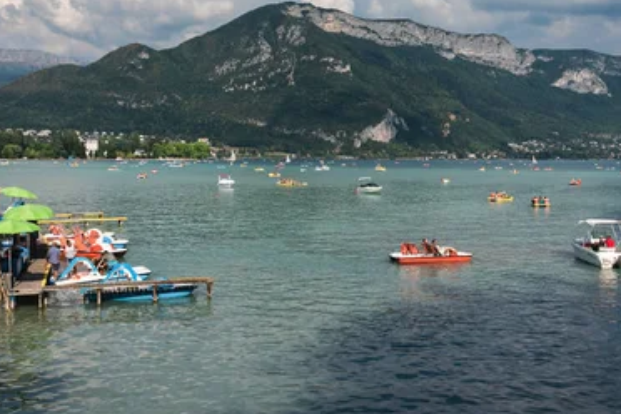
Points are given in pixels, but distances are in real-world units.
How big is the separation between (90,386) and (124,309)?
13.0m

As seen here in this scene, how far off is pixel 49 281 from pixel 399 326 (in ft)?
65.6

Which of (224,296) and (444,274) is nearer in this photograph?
(224,296)

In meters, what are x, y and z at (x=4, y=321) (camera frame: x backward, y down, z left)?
(-35.27, 5.54, 14.88)

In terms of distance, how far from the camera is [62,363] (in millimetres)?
28171

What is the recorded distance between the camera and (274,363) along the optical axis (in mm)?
27718

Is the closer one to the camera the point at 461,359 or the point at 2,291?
the point at 461,359

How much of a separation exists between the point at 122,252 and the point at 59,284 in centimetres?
1612

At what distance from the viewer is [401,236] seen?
7211cm

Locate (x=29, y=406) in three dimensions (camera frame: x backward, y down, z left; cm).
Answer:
(-2322, 635, 895)

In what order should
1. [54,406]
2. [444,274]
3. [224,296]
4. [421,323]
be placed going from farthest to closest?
[444,274], [224,296], [421,323], [54,406]

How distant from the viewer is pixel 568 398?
23411mm

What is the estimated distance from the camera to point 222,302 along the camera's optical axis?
129 ft

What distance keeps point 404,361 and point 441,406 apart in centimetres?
498

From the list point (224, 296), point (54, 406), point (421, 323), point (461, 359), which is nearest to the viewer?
point (54, 406)

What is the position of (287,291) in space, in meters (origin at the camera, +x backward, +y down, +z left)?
(-42.48, 5.05, 1.32)

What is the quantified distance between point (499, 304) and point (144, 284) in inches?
774

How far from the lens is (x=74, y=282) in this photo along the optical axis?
3967cm

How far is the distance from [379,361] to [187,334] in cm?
963

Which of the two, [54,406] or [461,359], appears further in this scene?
[461,359]

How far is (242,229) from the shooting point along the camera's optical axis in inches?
3058

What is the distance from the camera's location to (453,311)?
3674 cm

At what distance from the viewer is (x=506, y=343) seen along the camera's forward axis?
3044 cm
